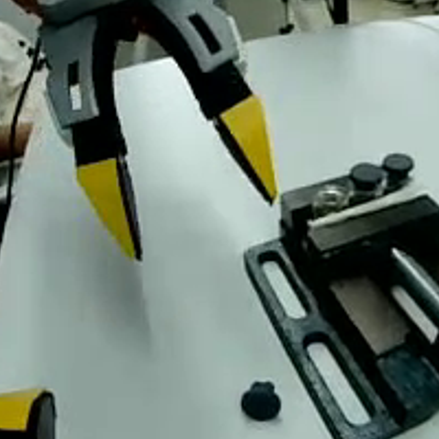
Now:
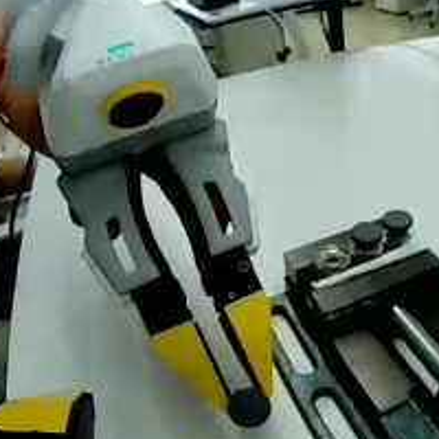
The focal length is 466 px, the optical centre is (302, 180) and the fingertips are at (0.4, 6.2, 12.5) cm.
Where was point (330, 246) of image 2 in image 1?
[328, 187]
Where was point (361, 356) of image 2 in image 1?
[357, 300]
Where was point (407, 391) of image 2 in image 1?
[404, 336]
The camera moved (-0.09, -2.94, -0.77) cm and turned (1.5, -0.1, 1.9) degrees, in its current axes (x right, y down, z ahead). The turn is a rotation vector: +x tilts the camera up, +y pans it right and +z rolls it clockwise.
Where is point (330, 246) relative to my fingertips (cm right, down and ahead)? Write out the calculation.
Match in image 1: (328, 187)
Lens distortion: small
With the camera's turn undone = (328, 187) rotated by (-1.5, 0.1, -1.9) degrees = (329, 198)
Shift in y = 198 - 246 = -48 px
Pixels from centre = 198 - 180 = 18 px
Depth = (focal length · move down - pixels from centre · move ahead) / shift = (466 · (-2.94) - 18 · (-0.77)) / (-48) = (-1370.04 - (-13.86)) / (-48) = -1356.18 / (-48) = 28.3 cm
Right of the camera = (x - centre x) · depth / focal length = (330 - 302) · 28.3 / 466 = 1.7 cm
Down from the camera = (y - centre y) · depth / focal length = (246 - 180) · 28.3 / 466 = 4.0 cm
Offset = (right, down, depth) - fingertips = (1.7, 4.0, 28.3) - (0.4, 6.2, 12.5) = (1.3, -2.2, 15.8) cm
Is that point where the fingertips would close? no
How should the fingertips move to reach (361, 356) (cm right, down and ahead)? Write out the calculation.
Match in image 1: (357, 300)
Lens distortion: too large to triangulate
Depth ≈ 23.5 cm
Right of the camera ≈ 3.1 cm
Down from the camera ≈ 9.4 cm
Offset = (right, down, depth) - fingertips = (3.1, 9.4, 23.5) - (0.4, 6.2, 12.5) = (2.7, 3.2, 11.0) cm
Is that point where the fingertips would close? no
